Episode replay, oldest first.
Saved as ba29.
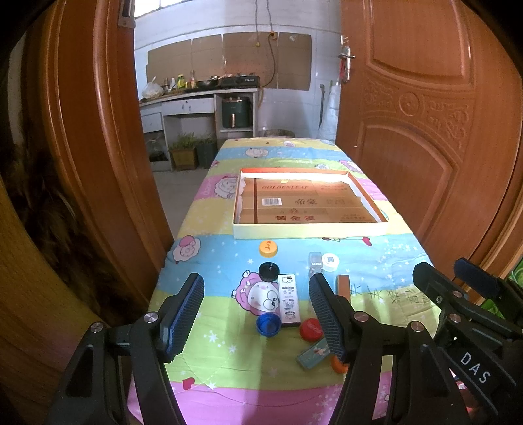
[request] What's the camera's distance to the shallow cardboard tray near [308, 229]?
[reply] About 33.9 cm from the camera.
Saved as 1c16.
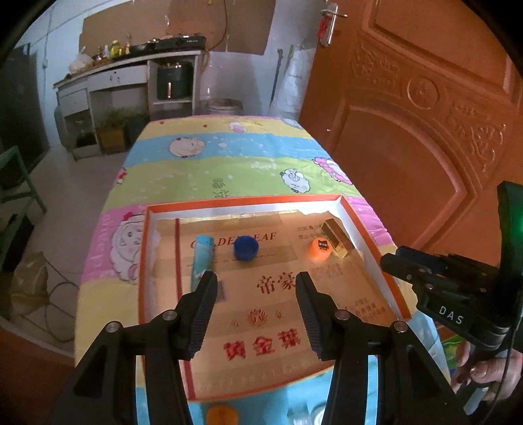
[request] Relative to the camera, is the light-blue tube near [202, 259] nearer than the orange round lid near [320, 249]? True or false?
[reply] True
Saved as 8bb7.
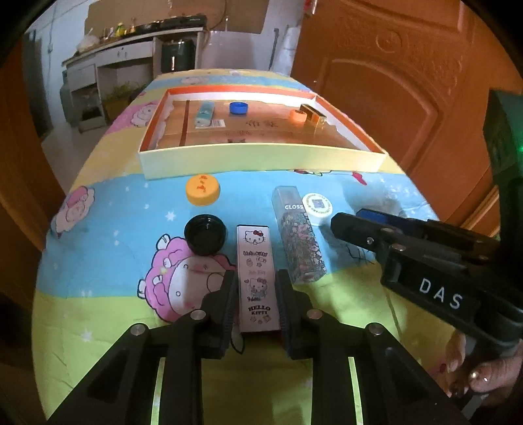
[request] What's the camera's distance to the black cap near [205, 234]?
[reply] About 14.2 cm.
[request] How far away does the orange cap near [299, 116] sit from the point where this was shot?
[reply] Somewhere near 29.8 cm.
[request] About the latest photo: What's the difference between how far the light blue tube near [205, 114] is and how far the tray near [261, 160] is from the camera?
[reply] By about 5.7 cm.
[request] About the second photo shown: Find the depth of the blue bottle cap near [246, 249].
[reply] The blue bottle cap near [246, 249] sits about 23.8 cm away.
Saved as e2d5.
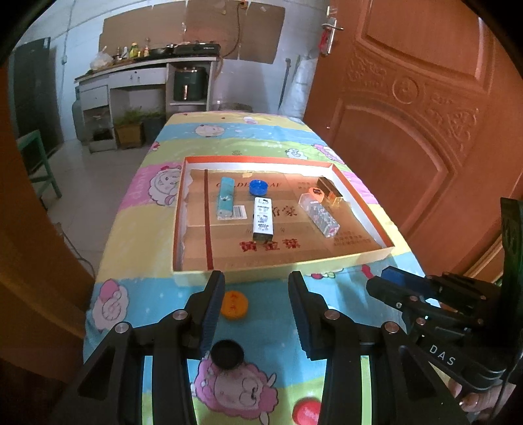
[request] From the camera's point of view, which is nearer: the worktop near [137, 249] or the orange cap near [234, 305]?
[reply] The nearer one is the orange cap.
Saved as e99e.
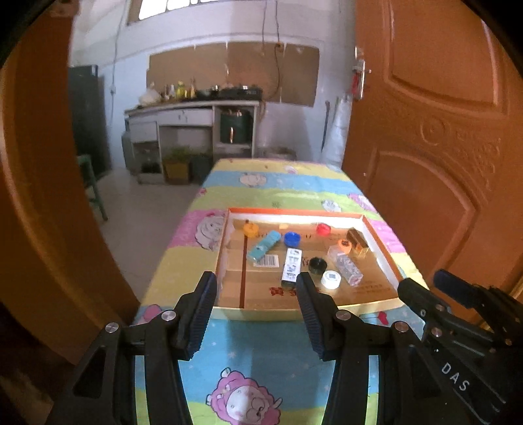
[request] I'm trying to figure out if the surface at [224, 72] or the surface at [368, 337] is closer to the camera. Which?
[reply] I'd say the surface at [368, 337].
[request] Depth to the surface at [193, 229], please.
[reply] I'd estimate 39.3 cm.
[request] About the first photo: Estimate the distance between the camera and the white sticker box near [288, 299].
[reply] Approximately 25.1 cm.
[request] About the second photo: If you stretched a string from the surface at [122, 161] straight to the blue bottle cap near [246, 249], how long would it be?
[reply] The distance is about 147.6 cm.
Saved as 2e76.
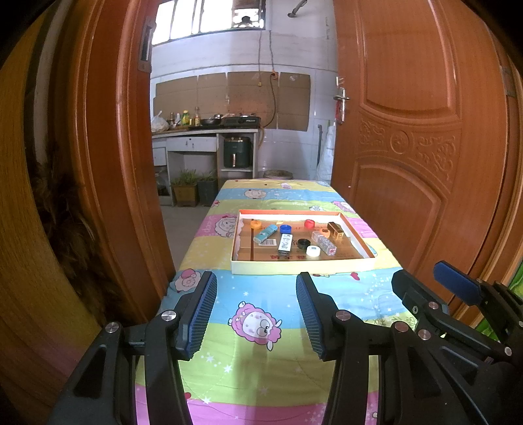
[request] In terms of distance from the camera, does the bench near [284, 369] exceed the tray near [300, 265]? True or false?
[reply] False
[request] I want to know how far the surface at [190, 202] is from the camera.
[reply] The camera is 190.1 cm from the surface at [190, 202].
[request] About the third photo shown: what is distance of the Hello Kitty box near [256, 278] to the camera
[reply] Roughly 12.0 cm from the viewpoint.
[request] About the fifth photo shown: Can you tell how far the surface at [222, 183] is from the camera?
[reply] Roughly 58.1 cm from the viewpoint.
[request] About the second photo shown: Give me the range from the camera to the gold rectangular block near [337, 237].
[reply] Roughly 26.8 cm.
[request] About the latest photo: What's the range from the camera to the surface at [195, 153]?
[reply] Looks like 194.6 cm.
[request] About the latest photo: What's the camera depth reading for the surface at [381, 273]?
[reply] 37.3 cm.
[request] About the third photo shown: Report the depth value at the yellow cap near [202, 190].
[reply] Somewhere near 16.3 cm.
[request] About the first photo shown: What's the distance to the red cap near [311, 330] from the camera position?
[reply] 21.2 cm or so.
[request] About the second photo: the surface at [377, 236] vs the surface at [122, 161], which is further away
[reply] The surface at [122, 161] is the more distant one.
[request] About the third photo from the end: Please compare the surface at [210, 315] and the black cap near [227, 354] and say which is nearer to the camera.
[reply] Pretty sure it's the surface at [210, 315].
